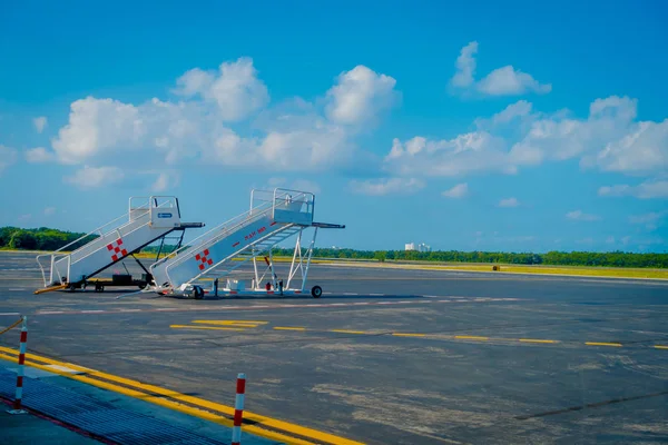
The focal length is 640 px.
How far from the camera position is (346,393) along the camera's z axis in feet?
32.3

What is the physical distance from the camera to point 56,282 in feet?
96.2

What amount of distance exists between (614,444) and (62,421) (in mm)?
6603

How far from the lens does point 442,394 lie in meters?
9.95

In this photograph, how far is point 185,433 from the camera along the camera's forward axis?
7441 mm

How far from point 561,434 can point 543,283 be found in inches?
1763

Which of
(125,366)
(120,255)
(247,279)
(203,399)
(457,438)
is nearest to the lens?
(457,438)

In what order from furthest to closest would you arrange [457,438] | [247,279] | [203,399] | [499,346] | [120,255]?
1. [247,279]
2. [120,255]
3. [499,346]
4. [203,399]
5. [457,438]

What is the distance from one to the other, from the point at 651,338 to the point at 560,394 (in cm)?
925

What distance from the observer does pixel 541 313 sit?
81.3ft

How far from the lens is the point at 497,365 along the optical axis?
12695 millimetres

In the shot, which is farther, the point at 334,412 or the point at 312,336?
the point at 312,336

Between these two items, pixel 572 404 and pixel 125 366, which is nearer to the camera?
pixel 572 404

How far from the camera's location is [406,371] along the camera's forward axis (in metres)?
11.8

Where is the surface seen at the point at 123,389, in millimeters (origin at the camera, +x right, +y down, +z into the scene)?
(-3159, 2509, 9562)

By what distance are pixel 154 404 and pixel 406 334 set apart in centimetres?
968

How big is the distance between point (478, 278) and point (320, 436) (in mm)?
49899

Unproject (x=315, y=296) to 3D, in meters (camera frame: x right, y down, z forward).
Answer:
(-0.85, 3.45, 29.72)

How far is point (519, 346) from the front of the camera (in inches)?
608

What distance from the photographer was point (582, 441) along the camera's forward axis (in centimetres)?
760

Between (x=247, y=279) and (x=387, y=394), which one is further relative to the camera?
(x=247, y=279)

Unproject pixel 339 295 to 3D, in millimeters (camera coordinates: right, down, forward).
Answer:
(246, 3579, 31344)

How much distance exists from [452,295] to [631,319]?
1159 cm
